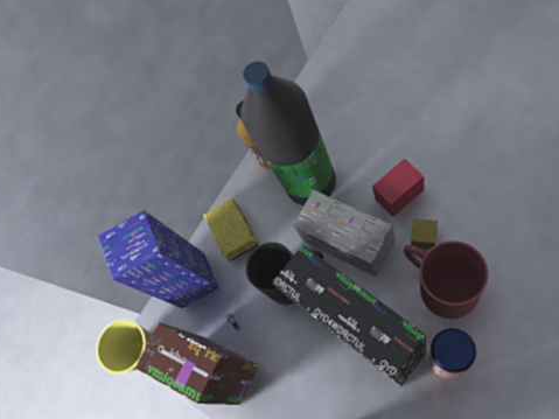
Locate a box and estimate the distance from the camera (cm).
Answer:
[346,232], 76.0 cm

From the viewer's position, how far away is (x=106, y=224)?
3.986ft

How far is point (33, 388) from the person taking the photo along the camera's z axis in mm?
1828

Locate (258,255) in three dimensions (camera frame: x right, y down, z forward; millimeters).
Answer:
(-31, 67, 778)

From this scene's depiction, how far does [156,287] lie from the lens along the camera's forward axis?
0.759 meters

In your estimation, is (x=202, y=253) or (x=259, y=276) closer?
(x=259, y=276)

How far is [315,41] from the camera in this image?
80.10 inches

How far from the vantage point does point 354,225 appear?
761 mm

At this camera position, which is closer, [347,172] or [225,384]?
[225,384]

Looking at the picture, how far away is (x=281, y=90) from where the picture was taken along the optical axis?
63.8 centimetres

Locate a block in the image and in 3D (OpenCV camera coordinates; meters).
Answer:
(398, 187), at (0.177, -0.033, 0.789)

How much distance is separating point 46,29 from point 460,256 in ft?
2.418

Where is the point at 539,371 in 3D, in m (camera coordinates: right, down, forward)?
(0.354, 0.221, 0.704)

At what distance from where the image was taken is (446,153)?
0.849 meters

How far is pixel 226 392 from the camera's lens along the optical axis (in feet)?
2.371

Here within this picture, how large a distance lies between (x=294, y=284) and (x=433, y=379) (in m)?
0.280

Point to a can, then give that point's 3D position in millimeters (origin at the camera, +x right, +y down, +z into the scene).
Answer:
(452, 353), at (205, 170, 617)

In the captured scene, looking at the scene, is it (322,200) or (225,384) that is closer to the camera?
(225,384)

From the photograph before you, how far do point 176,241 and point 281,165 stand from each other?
190 millimetres

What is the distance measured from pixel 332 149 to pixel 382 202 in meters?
0.140
